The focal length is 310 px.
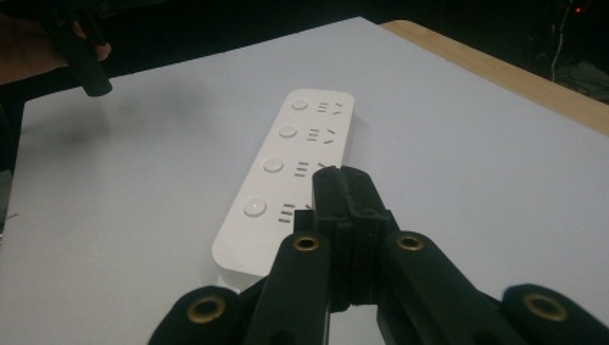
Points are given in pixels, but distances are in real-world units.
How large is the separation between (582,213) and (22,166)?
0.49 meters

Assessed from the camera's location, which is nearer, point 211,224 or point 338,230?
point 338,230

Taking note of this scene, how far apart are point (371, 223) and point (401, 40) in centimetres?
47.7

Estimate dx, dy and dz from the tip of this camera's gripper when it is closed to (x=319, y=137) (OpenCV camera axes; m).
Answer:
(0.004, -0.036, 0.152)

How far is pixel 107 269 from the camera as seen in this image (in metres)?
0.22

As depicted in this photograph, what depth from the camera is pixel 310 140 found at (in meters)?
0.26

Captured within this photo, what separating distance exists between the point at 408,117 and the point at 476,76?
13.4 cm

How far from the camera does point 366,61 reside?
0.43m

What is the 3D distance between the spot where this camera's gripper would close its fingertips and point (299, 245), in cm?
4.2

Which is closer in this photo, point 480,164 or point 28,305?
point 28,305

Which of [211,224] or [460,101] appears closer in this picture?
[211,224]

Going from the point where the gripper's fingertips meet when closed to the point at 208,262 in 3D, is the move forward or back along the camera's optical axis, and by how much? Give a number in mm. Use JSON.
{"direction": "forward", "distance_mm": 106}

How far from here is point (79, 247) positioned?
230mm

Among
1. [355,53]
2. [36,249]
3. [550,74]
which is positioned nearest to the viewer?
[36,249]

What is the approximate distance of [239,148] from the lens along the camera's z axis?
307 millimetres

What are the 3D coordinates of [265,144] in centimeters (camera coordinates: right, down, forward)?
(-3.3, -2.3, 26.2)

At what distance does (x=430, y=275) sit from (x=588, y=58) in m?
2.35

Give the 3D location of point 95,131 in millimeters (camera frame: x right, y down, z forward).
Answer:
(-225, -44, 334)

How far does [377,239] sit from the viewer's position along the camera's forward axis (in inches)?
3.07

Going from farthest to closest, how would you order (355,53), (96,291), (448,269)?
(355,53) → (96,291) → (448,269)

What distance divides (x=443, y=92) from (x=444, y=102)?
24mm

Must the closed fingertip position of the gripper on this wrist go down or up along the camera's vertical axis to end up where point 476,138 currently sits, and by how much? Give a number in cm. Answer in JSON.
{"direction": "up", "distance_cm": 4.0}

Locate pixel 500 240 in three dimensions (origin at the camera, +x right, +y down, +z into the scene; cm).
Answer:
(14.1, 4.9, 22.3)

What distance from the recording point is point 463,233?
0.750 ft

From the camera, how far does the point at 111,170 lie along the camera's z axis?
0.29 meters

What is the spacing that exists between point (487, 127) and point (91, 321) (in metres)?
0.37

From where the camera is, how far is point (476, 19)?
1.39m
